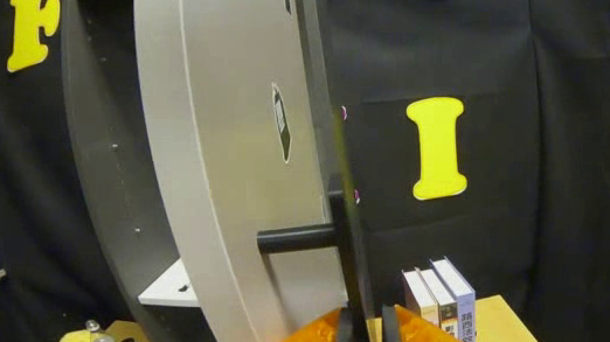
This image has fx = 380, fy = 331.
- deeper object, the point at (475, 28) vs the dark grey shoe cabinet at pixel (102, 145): point at (475, 28)
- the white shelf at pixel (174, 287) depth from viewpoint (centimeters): 59.1
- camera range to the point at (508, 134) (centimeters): 96.2
